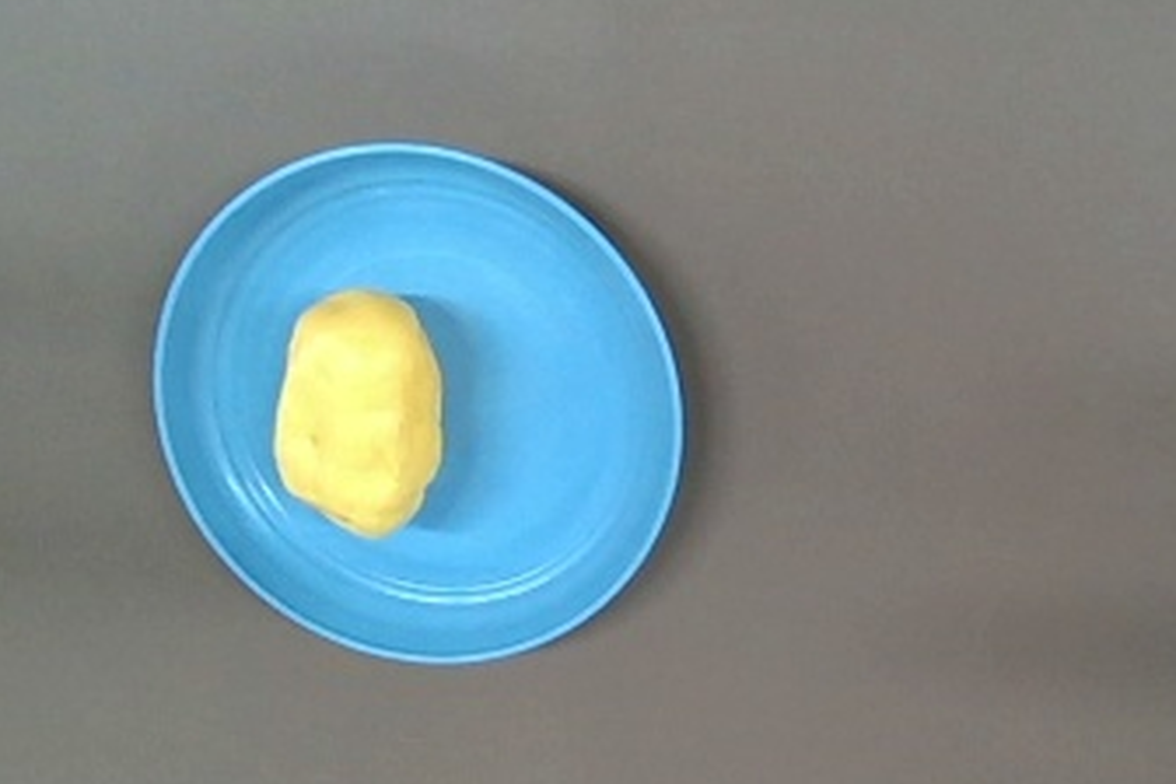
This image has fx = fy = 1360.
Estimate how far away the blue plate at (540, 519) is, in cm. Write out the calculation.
True span ≈ 19.9 cm
Edge pixels: (155, 402), (680, 402)
Span in pixels = 680 - 155 = 525 px
Depth = focal length × true span / span in pixels = 1360 × 19.9 / 525 = 51.6 cm
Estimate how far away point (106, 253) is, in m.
0.51
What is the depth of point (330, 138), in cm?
49.2
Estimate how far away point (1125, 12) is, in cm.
46.6
